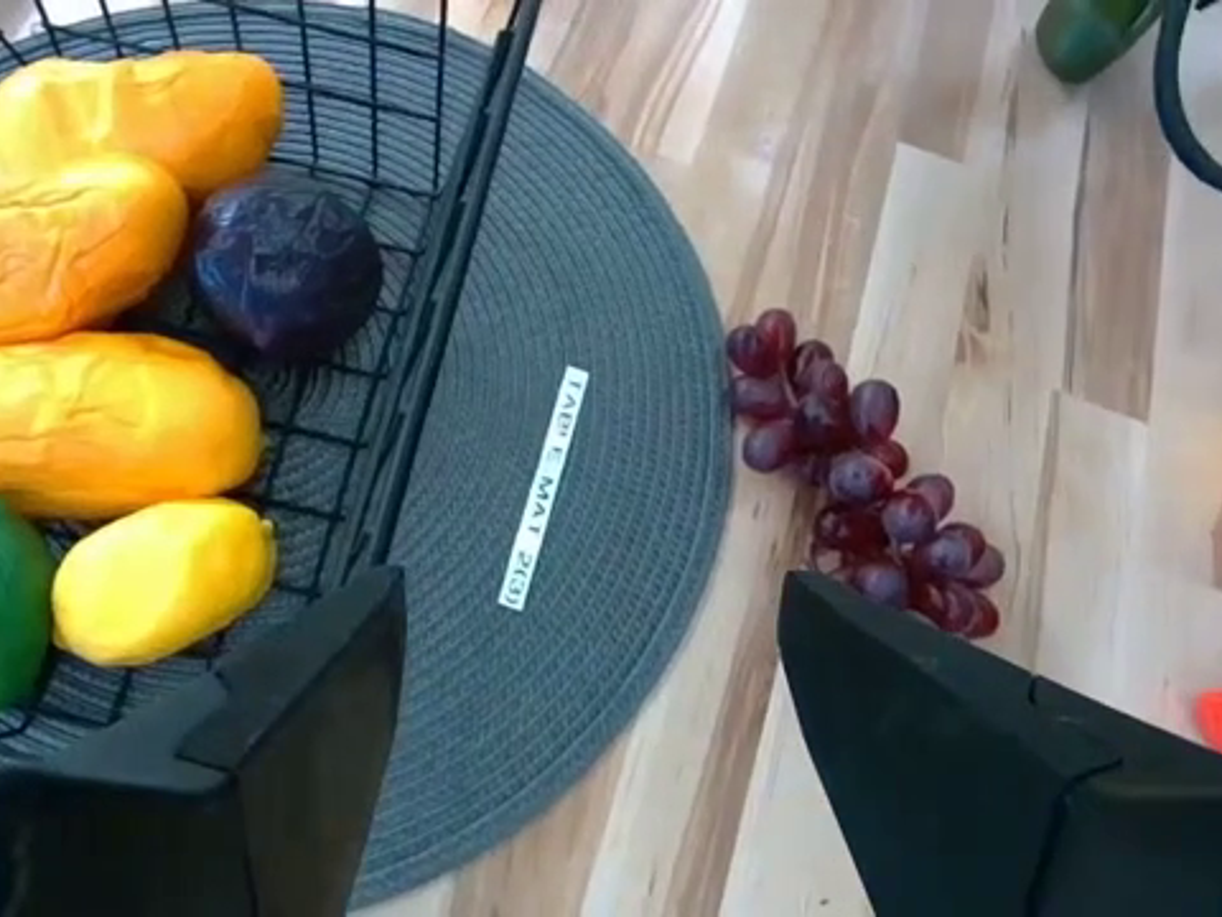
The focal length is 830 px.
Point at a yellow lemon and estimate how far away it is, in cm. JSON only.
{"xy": [164, 576], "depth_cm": 24.4}
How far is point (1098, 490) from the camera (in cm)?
33.7
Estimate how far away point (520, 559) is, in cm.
30.2
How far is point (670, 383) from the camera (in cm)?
33.2
